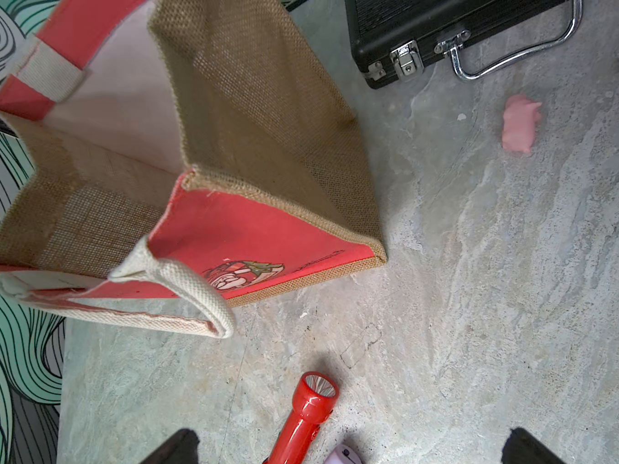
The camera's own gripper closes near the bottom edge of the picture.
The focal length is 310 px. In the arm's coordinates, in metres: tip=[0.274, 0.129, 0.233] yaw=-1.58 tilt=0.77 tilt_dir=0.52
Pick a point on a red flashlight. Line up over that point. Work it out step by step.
Red flashlight: pixel (316, 395)
Spot straight below the gripper: (448, 368)
Offset right in the image ≈ -0.125 m
Offset up in the image ≈ -0.027 m
Image right, in the arm's axes = (cos(yaw), sin(yaw)) = (cos(-1.58), sin(-1.58)) = (-0.009, -1.000)
Image up, in the arm's axes = (-sin(yaw), cos(yaw)) = (1.000, -0.009)
Move = offset right · image right + offset up · image up = -0.125 · (-0.009, -1.000) + (-0.027) · (1.000, -0.009) = (-0.026, 0.125) m
New position = tip + move = (0.274, 0.129) + (-0.026, 0.125) = (0.248, 0.254) m
Distance to move = √((-0.026)² + 0.125²) = 0.128 m
Lined up before moving (within 0.02 m)? 0.128 ≥ 0.02, so no
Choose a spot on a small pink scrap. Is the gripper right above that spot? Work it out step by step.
Small pink scrap: pixel (520, 113)
Spot straight below the gripper: (448, 368)
Offset right in the image ≈ 0.076 m
Offset up in the image ≈ 0.213 m
Image right, in the arm's axes = (cos(yaw), sin(yaw)) = (cos(-1.58), sin(-1.58)) = (-0.009, -1.000)
Image up, in the arm's axes = (-sin(yaw), cos(yaw)) = (1.000, -0.009)
Move = offset right · image right + offset up · image up = 0.076 · (-0.009, -1.000) + 0.213 · (1.000, -0.009) = (0.212, -0.078) m
New position = tip + move = (0.274, 0.129) + (0.212, -0.078) = (0.486, 0.051) m
Distance to move = √(0.212² + (-0.078)²) = 0.226 m
Lined up (within 0.02 m)? 0.226 ≥ 0.02, so no
